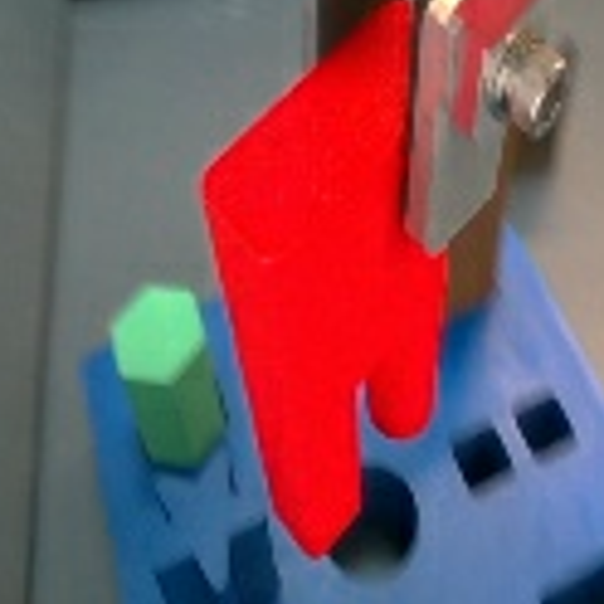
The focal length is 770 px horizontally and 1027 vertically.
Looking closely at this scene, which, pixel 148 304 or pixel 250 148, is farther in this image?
pixel 148 304

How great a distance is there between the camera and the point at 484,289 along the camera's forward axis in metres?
0.38

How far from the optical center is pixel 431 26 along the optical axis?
0.384ft

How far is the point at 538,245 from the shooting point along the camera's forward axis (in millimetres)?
464

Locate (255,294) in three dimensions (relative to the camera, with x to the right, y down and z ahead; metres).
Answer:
(-0.008, -0.001, 0.140)

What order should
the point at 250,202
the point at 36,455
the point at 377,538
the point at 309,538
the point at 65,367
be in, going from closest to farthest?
the point at 250,202 < the point at 309,538 < the point at 377,538 < the point at 36,455 < the point at 65,367

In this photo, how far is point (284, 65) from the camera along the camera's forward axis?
565 mm

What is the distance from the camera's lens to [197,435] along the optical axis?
344 mm

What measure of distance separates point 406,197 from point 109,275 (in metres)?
0.36

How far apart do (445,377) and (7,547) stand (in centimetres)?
22.2

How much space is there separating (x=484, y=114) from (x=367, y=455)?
0.785 ft

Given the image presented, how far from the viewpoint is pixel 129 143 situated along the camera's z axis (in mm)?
535

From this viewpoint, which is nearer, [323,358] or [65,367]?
[323,358]

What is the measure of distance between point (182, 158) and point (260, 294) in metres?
0.40

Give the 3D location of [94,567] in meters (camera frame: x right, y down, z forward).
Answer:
(-0.103, 0.100, 0.386)

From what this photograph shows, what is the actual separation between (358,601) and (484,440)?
8.6 cm

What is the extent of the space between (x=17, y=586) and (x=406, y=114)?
0.31 meters

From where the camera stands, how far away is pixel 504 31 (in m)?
0.11

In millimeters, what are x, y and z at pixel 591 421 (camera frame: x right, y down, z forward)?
(134, 41, 345)

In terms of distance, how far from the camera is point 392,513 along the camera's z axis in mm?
365

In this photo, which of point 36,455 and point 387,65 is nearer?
point 387,65

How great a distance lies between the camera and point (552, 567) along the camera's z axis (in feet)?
1.03

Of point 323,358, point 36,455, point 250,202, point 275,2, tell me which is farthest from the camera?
point 275,2
